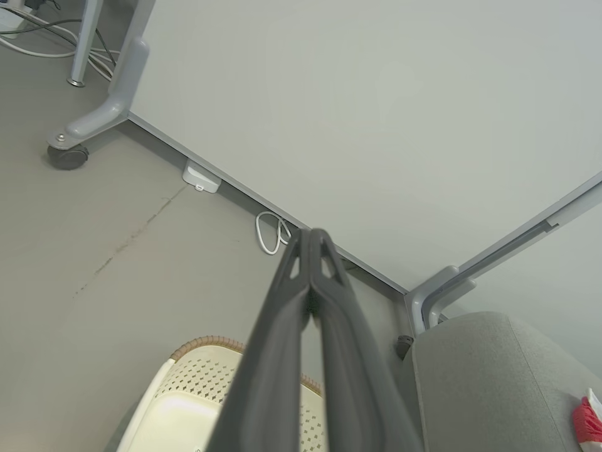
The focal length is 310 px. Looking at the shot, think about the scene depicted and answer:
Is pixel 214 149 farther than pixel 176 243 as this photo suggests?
Yes

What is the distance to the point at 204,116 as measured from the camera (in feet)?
2.27

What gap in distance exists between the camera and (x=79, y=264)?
0.52m

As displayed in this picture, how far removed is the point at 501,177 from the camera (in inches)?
26.39

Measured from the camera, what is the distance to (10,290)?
44.4 centimetres

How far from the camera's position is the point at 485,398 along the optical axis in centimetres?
49.3

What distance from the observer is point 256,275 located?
727 mm

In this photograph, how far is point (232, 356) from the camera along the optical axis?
42.2 cm

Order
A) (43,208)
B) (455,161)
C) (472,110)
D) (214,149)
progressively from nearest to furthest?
(43,208), (472,110), (455,161), (214,149)

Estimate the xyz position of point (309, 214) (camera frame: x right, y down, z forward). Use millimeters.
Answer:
(24, -31, 811)

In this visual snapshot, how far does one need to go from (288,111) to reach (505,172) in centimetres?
50.9

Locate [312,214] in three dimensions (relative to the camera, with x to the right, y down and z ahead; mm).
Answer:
(33, -31, 809)

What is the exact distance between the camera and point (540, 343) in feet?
1.79

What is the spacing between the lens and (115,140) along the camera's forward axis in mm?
739

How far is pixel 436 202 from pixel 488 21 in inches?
15.19

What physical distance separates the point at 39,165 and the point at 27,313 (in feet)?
0.99

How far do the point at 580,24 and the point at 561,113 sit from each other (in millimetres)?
162

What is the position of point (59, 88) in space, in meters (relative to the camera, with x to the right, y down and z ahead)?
(-0.587, -0.334, 0.740)

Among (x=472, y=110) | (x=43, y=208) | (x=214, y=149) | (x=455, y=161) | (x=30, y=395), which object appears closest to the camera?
(x=30, y=395)

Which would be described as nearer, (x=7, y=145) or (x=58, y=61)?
(x=7, y=145)

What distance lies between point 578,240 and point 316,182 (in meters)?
0.69

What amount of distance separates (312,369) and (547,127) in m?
0.70

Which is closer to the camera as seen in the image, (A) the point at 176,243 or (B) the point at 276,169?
(A) the point at 176,243
